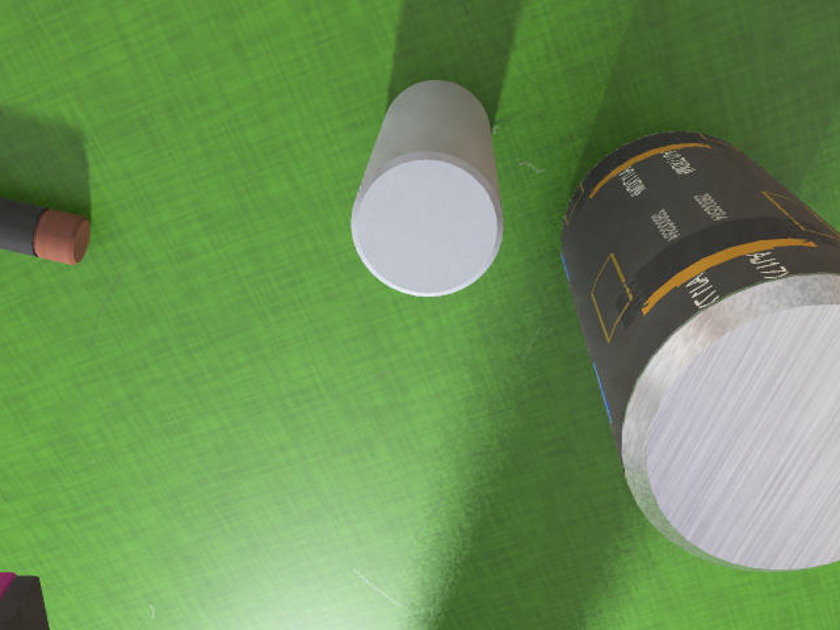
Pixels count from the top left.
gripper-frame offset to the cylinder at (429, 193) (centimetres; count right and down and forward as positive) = [-1, -1, +11]
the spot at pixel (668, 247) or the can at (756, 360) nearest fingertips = can at (756, 360)
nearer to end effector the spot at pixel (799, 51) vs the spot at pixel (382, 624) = spot at pixel (799, 51)
